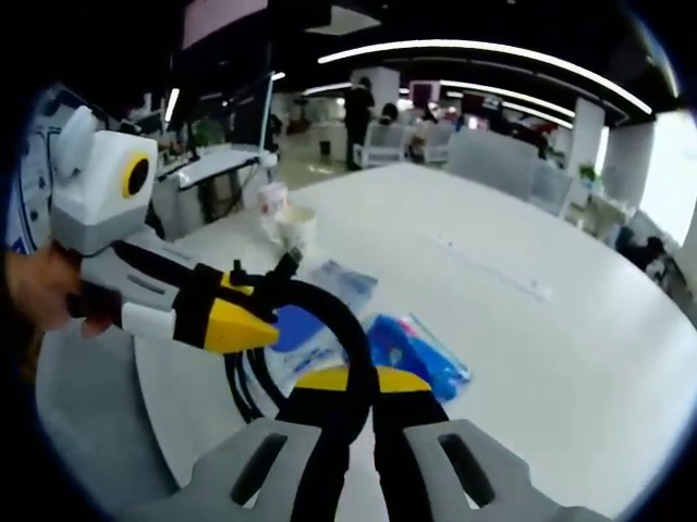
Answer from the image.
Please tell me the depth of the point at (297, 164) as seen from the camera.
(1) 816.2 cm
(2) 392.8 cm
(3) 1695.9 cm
2
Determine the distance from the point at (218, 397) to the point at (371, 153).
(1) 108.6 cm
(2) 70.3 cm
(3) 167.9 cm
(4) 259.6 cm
4
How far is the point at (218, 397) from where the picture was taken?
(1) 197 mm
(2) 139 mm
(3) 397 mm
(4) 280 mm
1
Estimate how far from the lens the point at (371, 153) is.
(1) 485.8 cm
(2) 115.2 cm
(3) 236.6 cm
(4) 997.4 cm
3
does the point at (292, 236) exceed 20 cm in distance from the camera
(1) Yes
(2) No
1
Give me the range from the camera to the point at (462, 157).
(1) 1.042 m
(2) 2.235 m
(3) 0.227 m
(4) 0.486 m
1
